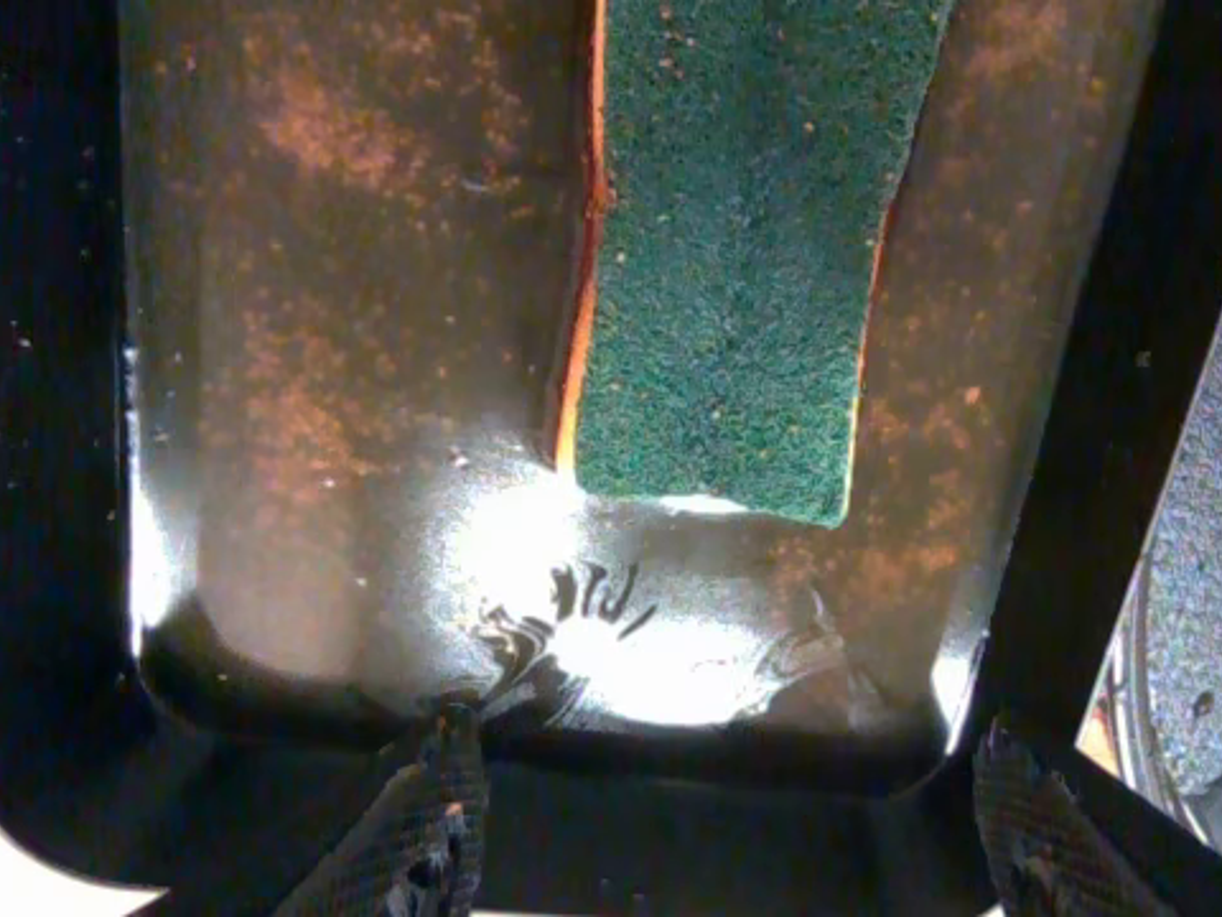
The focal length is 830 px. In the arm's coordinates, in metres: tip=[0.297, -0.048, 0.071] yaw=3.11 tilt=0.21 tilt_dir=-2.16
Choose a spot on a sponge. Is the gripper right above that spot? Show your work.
Sponge: pixel (757, 92)
Going straight down, the gripper lands at: (687, 522)
Error right in the picture ≈ 0.010 m
Error up in the picture ≈ 0.077 m
Picture right, in the arm's axes = (cos(yaw), sin(yaw)) = (cos(3.11), sin(3.11)) = (-1.000, 0.032)
Picture up, in the arm's axes = (-sin(yaw), cos(yaw)) = (-0.032, -1.000)
Move = error right · picture right + error up · picture up = 0.010 · (-1.000, 0.032) + 0.077 · (-0.032, -1.000) = (-0.012, -0.077) m
Goal = tip + move = (0.297, -0.048) + (-0.012, -0.077) = (0.285, -0.125) m
Length of the move = √((-0.012)² + (-0.077)²) = 0.078 m
Lined up (within 0.02 m)? 0.078 ≥ 0.02, so no
